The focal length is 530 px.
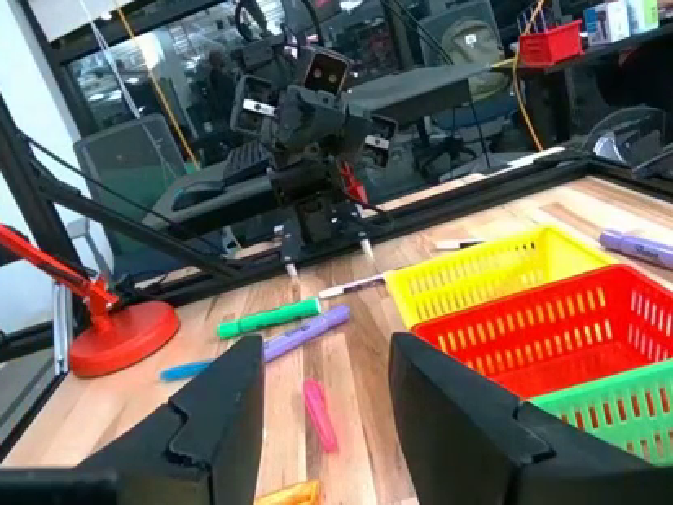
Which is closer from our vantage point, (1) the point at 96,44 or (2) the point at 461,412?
(2) the point at 461,412

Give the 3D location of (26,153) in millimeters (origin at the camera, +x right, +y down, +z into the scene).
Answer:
(-415, -133, 667)

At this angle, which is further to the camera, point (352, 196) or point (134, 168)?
point (134, 168)

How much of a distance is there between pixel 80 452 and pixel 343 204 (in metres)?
0.46

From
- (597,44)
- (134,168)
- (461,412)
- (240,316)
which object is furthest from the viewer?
(134,168)

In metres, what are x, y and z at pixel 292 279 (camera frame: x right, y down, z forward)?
(-0.061, 0.036, 0.709)

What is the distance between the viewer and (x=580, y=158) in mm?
760

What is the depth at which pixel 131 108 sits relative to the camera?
3.48 m

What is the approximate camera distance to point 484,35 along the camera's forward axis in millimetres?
3626

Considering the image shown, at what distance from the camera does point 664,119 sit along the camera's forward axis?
7.446 feet

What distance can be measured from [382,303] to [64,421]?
358 millimetres

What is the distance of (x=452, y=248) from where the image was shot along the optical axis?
649 mm

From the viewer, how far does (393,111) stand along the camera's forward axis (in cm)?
108.4

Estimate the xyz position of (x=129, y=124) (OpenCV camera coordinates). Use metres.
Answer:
(-1.069, -0.660, 2.632)

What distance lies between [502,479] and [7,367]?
3.022 feet

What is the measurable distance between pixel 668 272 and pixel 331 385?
29.3cm

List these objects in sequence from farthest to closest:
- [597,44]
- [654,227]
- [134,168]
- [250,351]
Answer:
1. [134,168]
2. [597,44]
3. [654,227]
4. [250,351]

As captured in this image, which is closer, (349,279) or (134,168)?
(349,279)

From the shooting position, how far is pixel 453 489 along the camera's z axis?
0.08m

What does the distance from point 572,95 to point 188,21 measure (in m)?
2.34

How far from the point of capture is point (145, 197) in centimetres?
270.6

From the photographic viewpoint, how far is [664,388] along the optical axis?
27.8 centimetres

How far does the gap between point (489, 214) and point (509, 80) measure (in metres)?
2.52
